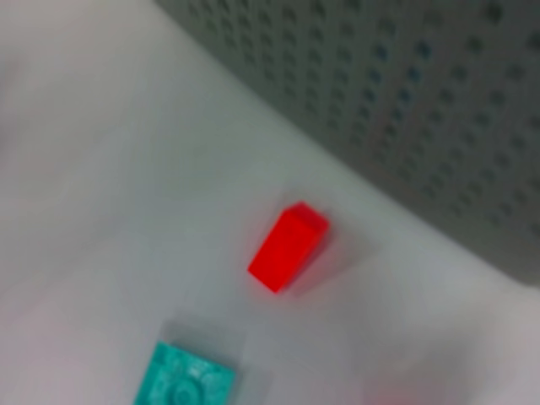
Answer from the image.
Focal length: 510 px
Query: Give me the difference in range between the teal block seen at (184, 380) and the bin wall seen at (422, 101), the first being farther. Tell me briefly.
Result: About 68 mm.
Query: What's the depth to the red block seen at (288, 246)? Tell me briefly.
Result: Maybe 198 mm.
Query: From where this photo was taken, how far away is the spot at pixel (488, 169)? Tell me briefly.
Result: 138 mm from the camera.
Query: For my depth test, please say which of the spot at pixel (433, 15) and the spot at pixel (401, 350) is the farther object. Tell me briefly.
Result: My answer is the spot at pixel (401, 350).
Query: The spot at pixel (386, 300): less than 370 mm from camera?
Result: Yes.
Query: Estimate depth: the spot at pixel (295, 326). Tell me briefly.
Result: I'd say 206 mm.
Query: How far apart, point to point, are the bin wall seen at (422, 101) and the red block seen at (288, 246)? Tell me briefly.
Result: Around 87 mm, point to point.
